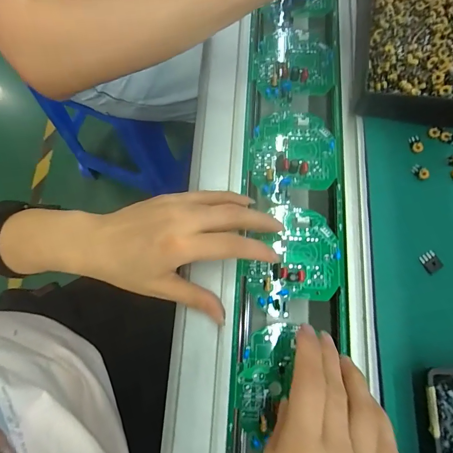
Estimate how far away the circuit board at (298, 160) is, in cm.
31.6
